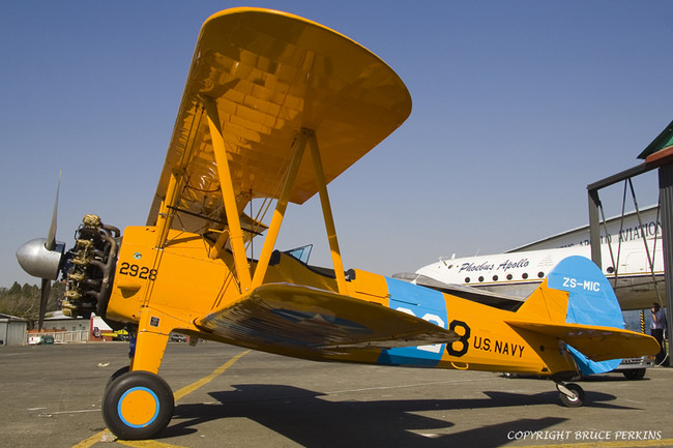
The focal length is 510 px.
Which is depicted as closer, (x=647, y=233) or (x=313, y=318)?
(x=313, y=318)

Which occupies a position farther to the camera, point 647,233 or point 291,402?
point 647,233

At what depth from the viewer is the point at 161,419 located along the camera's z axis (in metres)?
4.72

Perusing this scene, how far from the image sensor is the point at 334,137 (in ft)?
20.3

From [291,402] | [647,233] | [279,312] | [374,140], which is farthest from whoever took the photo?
[647,233]

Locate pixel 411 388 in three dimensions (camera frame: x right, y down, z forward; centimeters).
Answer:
(134, 293, 910)

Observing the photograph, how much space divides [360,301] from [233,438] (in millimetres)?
2300

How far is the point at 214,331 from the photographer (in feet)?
17.9

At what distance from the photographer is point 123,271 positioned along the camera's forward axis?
5.50m

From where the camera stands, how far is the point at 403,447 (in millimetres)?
4559

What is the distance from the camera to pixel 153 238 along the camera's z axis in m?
5.77

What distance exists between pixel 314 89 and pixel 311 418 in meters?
3.74

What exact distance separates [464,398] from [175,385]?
518 cm

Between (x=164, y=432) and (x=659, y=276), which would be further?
(x=659, y=276)

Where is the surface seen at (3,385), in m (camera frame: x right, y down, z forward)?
(-6.16, 2.99, 9.46)

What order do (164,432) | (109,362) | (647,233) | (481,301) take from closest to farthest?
(164,432)
(109,362)
(481,301)
(647,233)

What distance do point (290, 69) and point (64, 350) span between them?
84.0 ft

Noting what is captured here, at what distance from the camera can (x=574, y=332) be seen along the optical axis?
22.4ft

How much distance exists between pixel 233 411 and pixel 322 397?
1791mm

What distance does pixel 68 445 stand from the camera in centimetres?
445

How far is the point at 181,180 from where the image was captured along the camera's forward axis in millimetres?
6172

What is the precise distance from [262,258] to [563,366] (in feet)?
15.4

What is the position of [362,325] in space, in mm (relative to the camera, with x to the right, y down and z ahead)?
(213, 820, 4137)
